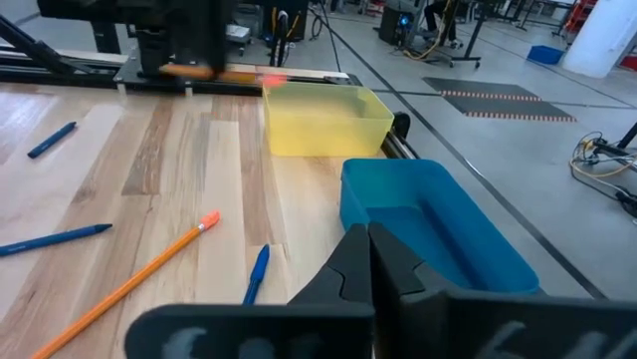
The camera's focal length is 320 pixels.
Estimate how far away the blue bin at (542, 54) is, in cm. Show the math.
Physical size ~ 46.7 cm
Edge pixels: (530, 50), (559, 58)
Apparent size = sqrt((559 - 530)**2 + (58 - 50)**2) = 30 px
Depth = focal length * physical size / apparent size = 320 * 46.7 / 30 = 498.1 cm
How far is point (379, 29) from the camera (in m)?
4.927
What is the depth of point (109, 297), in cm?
25.3
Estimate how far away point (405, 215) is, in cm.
39.9
